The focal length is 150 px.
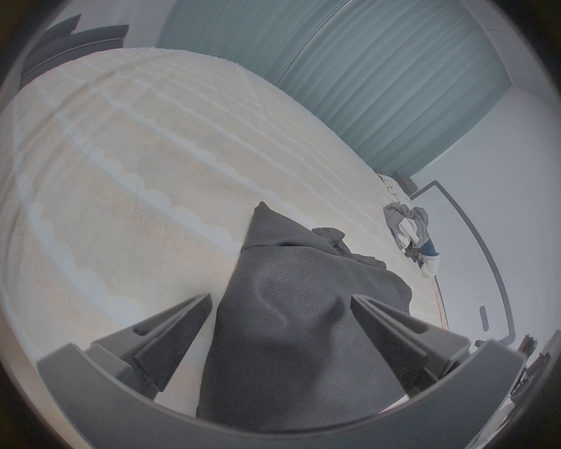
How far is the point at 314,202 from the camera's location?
230 millimetres

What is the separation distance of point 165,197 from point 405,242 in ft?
2.028

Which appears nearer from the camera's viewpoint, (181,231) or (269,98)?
(181,231)

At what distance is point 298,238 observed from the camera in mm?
123

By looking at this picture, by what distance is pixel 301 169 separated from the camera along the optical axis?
10.48 inches

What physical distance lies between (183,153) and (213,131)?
2.83 inches

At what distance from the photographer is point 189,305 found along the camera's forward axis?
68mm

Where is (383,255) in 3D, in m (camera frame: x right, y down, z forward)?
(0.240, 0.073, 0.306)

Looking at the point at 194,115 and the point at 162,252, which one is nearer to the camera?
the point at 162,252

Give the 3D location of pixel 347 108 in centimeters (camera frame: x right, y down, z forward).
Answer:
(62.1, -107.0, 111.2)

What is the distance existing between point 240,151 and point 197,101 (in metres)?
0.149

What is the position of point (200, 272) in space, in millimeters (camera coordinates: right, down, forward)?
(-54, 33, 93)

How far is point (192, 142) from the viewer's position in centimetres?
14.8

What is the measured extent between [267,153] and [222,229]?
162mm

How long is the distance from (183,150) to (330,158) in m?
0.429

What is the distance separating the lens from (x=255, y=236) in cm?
11.9

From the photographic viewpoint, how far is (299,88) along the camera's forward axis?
1.080m

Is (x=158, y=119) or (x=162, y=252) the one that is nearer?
(x=162, y=252)

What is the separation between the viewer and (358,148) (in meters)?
1.356

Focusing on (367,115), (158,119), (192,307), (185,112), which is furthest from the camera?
(367,115)

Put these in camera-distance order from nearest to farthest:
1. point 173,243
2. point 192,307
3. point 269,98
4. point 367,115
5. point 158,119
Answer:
point 192,307
point 173,243
point 158,119
point 269,98
point 367,115

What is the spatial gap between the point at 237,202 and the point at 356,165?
79.0 centimetres

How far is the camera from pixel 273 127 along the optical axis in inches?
12.25
